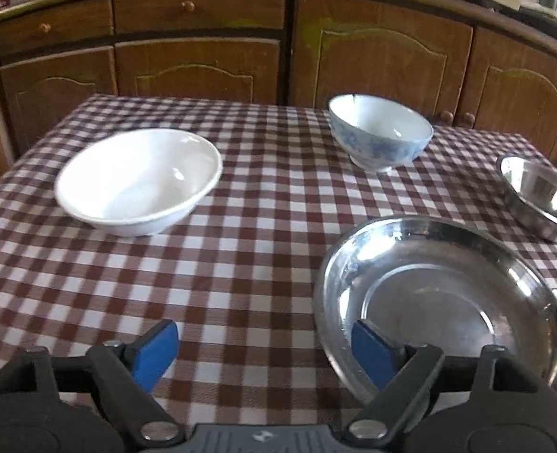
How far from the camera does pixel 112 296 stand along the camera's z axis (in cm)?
24.5

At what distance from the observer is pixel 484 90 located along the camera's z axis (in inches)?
25.44

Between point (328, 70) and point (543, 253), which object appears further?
point (328, 70)

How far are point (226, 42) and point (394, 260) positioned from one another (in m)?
0.58

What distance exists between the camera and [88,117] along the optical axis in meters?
0.49

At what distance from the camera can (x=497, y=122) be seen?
2.250 feet

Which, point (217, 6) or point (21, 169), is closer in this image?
point (21, 169)

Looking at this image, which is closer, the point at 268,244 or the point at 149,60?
the point at 268,244

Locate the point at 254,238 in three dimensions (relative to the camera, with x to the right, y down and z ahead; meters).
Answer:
(-0.021, 0.010, 0.308)

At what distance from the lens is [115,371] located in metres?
0.08

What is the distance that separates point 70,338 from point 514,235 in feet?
1.49

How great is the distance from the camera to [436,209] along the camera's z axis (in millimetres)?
371

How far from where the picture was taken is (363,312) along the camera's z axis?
249 millimetres

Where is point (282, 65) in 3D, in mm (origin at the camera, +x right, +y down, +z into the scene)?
(10, -336, 685)

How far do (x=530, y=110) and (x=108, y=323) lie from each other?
90.7 cm

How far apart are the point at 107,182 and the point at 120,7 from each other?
0.54 meters

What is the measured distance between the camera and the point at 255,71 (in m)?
0.69

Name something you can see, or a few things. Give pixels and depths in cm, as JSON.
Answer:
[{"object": "blue-patterned bowl", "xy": [381, 137], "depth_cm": 35.0}, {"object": "wide steel plate", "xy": [442, 300], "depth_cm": 26.4}, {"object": "white bowl", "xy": [138, 182], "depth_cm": 33.3}, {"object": "steel bowl", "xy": [547, 199], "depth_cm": 39.2}, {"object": "table", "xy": [244, 263], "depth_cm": 28.4}]
